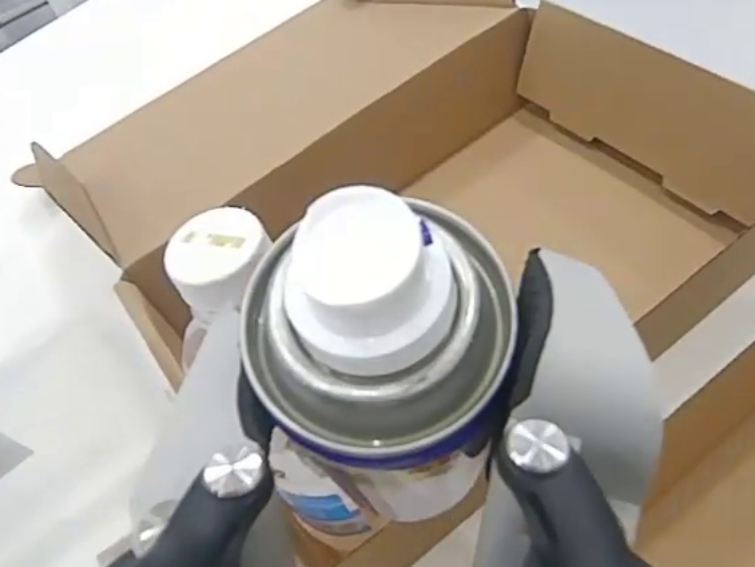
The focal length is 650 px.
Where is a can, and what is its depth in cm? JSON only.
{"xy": [380, 320], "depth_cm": 8.9}
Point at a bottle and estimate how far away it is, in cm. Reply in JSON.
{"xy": [219, 246], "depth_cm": 18.0}
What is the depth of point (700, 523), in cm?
27.5
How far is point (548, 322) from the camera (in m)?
0.10
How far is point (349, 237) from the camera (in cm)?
9.0
